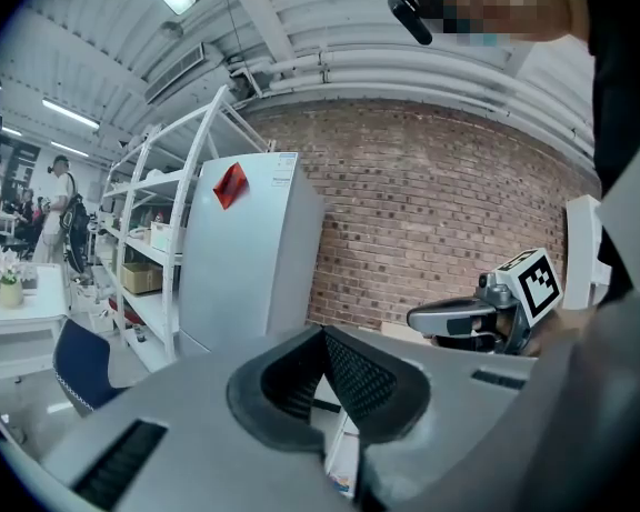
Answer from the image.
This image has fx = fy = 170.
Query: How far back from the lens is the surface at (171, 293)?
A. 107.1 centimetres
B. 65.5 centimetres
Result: B
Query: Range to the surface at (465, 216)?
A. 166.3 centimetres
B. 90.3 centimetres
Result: B
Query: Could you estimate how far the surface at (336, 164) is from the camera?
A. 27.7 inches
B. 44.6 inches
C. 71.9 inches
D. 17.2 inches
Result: B
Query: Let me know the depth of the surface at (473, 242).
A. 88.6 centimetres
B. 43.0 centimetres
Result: A
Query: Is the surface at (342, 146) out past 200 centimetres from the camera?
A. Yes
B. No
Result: B
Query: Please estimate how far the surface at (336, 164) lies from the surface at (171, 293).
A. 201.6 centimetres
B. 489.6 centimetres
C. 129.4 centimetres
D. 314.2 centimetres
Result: C
